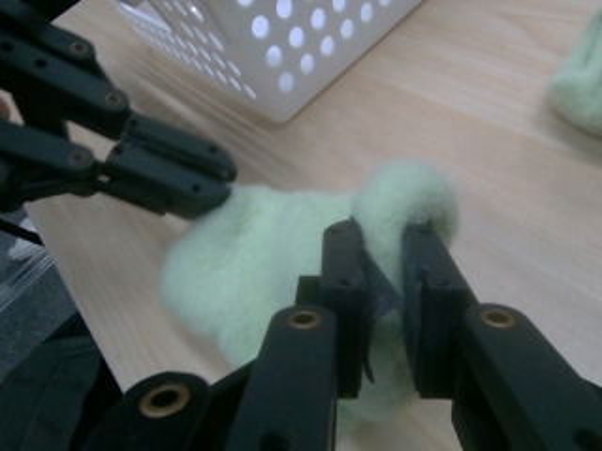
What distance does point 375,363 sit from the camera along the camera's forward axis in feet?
0.286

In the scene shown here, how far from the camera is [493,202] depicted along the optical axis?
0.154m

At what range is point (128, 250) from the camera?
0.220m

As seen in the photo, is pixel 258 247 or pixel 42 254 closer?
pixel 258 247

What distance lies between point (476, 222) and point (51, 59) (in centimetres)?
16.4

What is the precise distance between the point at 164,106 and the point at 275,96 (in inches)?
4.31

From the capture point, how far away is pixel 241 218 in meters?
0.156

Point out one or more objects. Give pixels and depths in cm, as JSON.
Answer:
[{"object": "mitten", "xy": [269, 254], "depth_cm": 13.6}]

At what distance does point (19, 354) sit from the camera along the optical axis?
111.2 centimetres

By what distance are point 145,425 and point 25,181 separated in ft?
0.369

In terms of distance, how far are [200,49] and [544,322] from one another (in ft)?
0.678

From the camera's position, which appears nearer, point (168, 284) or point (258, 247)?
point (258, 247)

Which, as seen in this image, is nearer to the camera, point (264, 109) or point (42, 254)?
point (264, 109)

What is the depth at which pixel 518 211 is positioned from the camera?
14.8cm

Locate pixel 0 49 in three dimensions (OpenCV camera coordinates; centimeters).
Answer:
(-9.8, -5.8, 14.3)

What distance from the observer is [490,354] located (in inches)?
2.25

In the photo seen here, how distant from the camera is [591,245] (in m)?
0.132

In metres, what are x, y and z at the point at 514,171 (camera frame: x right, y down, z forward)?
(0.086, -0.022, 0.158)
